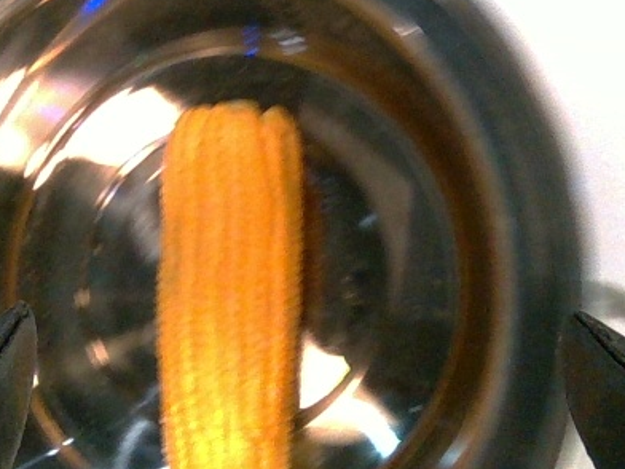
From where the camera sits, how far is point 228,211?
0.764 ft

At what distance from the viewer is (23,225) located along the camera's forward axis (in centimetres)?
27.8

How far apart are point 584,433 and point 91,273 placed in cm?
23.1

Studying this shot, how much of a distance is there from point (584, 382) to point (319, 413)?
0.16 metres

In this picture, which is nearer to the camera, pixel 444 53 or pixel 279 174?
pixel 444 53

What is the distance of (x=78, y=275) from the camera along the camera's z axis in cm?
28.4

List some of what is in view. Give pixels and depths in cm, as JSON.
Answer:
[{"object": "pot", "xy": [531, 197], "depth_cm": 16.6}, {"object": "corn", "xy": [227, 324], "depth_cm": 22.8}]

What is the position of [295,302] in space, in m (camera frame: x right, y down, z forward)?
(-0.007, 0.025, 0.242)

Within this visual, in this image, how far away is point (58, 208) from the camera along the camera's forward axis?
0.28 meters

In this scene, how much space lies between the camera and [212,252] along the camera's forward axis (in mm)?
231

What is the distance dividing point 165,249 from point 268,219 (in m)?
0.04

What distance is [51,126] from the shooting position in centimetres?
26.9

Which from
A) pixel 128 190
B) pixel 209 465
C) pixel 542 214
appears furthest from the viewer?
pixel 128 190

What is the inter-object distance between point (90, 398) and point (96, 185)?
0.310 ft

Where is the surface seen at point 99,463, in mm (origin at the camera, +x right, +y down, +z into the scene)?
(-91, 98, 270)

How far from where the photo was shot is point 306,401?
0.831 ft

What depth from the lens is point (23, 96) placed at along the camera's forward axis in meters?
0.26
